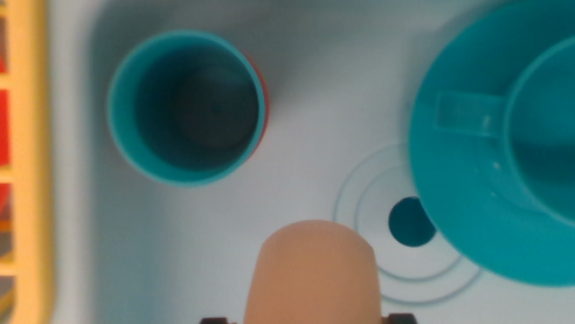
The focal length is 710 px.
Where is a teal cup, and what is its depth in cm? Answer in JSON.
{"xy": [187, 96], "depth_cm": 24.2}
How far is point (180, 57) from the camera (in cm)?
21.6
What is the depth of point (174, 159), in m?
0.211
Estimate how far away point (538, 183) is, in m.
0.244
